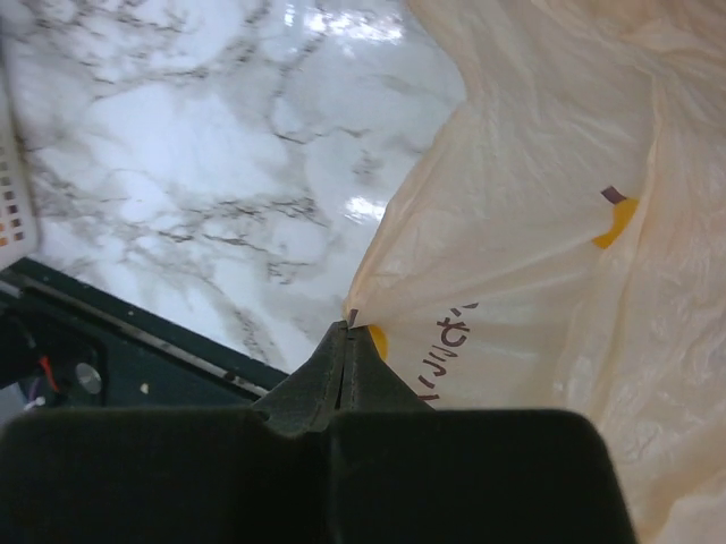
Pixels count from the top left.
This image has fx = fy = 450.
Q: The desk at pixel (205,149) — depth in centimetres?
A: That's 26 cm.
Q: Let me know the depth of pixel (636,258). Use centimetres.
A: Looks like 18 cm.
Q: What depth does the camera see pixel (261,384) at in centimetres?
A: The depth is 31 cm.
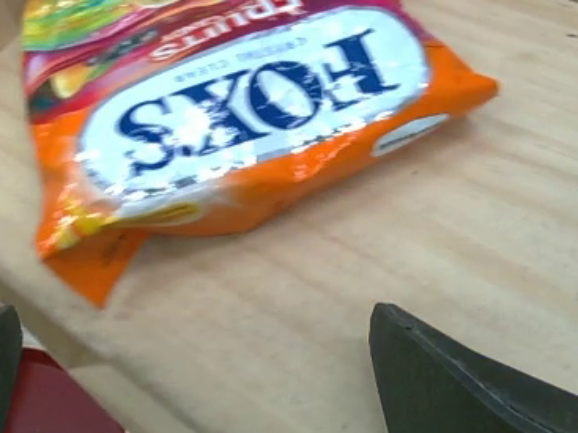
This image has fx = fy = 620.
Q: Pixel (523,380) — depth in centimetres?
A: That's 10 cm.
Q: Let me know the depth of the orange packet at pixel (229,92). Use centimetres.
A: Looks like 16 cm.
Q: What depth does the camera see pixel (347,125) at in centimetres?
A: The depth is 16 cm.
